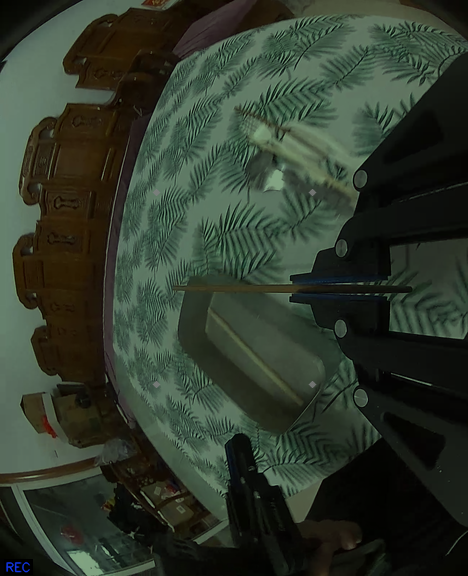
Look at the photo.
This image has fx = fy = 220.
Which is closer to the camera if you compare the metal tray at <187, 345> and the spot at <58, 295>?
It looks like the metal tray at <187, 345> is nearer.
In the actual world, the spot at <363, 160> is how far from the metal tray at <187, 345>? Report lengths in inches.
approx 13.2 inches
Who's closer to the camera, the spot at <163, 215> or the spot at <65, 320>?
The closer one is the spot at <163, 215>.
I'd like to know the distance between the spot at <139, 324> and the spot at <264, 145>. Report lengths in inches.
Around 20.7 inches.
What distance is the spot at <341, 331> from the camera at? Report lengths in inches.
I'd estimate 3.1 inches.
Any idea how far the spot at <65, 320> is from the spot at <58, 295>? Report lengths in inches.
Somewhere around 8.4 inches.
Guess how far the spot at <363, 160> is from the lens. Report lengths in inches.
Somewhere near 6.9 inches.
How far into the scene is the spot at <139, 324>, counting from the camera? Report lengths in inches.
The camera is 22.0 inches from the spot at <139, 324>.
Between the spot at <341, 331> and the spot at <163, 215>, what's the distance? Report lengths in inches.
About 17.2 inches, straight-line.
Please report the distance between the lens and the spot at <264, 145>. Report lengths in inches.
Looks like 9.9 inches.
